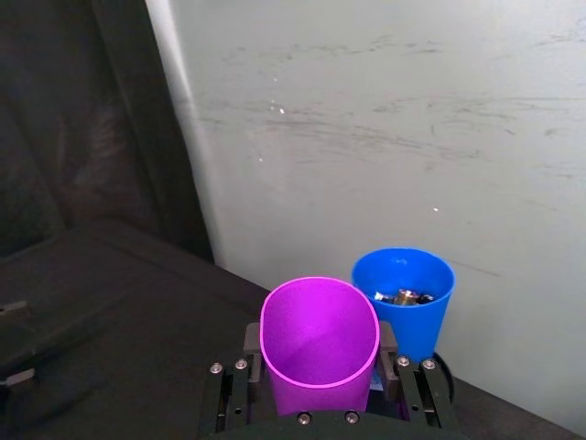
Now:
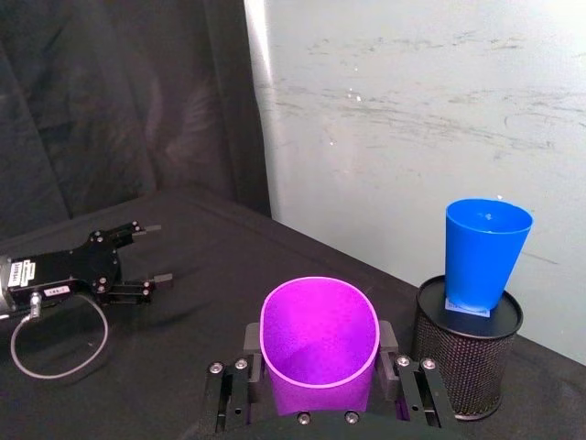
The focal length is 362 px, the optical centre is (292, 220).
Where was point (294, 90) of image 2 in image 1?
[216, 104]
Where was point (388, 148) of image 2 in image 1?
[319, 163]
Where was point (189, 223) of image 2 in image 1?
[97, 269]
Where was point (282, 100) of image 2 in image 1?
[205, 115]
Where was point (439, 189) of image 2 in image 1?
[374, 203]
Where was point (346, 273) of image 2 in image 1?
hidden
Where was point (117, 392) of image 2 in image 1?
out of view
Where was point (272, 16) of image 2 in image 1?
[182, 24]
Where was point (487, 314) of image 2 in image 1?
hidden
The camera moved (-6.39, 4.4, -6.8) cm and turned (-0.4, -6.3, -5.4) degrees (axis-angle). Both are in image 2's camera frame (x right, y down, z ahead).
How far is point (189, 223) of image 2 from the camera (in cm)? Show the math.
Match in image 1: (97, 269)
Lens distortion: small
Without the rotation = (97, 269) rotated by (0.4, 6.3, 5.4) degrees = (142, 248)
Disparity in x = 142 - 189 = -47 px
Pixels from centre = 142 - 292 = -150 px
Depth = (focal length × move right - pixels from centre × move ahead) / disparity = (362 × (-6.39) - (-150) × (-6.8)) / (-47) = (-2313.18 - 1020) / (-47) = -3333.18 / (-47) = 70.9 cm
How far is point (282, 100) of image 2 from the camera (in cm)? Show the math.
Match in image 1: (205, 115)
Lens distortion: small
Without the rotation = (205, 115) rotated by (0.4, 6.3, 5.4) degrees = (256, 108)
Disparity in x = 256 - 282 = -26 px
Pixels from centre = 256 - 292 = -36 px
Depth = (focal length × move right - pixels from centre × move ahead) / disparity = (362 × (-6.39) - (-36) × (-6.8)) / (-26) = (-2313.18 - 244.8) / (-26) = -2557.98 / (-26) = 98.4 cm
